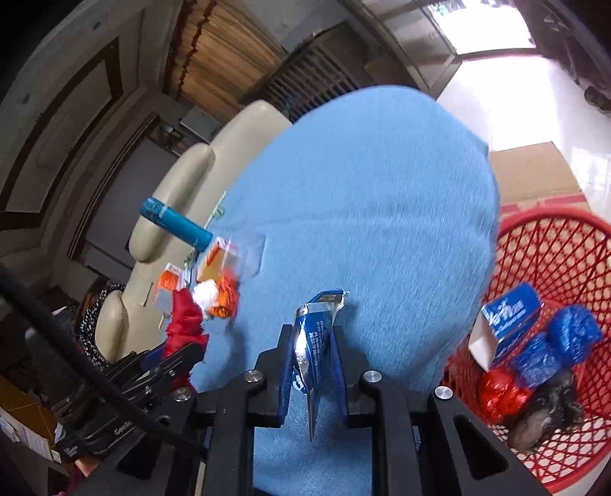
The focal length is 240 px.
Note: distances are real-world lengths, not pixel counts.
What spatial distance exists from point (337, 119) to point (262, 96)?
2322mm

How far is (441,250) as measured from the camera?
0.144m

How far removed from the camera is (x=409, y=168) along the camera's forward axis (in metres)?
0.202

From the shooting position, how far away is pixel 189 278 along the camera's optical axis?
1.915 ft

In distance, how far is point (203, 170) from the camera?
2.557 ft

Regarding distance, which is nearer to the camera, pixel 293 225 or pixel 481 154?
pixel 481 154

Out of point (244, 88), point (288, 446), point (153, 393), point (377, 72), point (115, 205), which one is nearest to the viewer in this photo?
point (153, 393)

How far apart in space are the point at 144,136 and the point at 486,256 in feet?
17.275

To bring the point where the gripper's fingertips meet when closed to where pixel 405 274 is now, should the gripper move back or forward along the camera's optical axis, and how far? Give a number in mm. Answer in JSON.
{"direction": "forward", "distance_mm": 28}

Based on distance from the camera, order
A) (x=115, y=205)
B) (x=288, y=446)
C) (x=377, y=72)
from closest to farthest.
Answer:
(x=288, y=446), (x=377, y=72), (x=115, y=205)

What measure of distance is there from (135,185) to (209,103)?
2067 mm

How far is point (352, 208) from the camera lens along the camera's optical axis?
0.774ft

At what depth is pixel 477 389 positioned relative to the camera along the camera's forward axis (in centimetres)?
16.0

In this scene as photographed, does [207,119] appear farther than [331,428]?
Yes

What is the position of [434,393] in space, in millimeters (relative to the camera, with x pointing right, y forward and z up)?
(43, 65, -43)

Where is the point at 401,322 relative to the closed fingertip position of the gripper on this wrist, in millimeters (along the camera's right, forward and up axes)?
(59, 12, 2)

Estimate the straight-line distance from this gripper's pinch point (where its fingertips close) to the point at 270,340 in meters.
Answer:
0.110

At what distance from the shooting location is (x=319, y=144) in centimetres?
39.5

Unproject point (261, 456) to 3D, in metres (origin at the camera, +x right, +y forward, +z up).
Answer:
(-0.041, 0.153, -0.163)

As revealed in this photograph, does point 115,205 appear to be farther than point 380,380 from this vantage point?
Yes

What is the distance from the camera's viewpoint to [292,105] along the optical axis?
2.032 metres

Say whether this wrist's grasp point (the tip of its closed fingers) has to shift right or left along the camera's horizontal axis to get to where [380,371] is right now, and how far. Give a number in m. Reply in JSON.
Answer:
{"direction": "right", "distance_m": 0.044}

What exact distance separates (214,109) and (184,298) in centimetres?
462.0

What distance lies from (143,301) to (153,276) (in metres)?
0.111

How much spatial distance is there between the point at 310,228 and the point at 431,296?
171mm

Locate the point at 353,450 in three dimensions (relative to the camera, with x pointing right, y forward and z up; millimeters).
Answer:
(31, 125, -126)

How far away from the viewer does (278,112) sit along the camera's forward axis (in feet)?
2.978
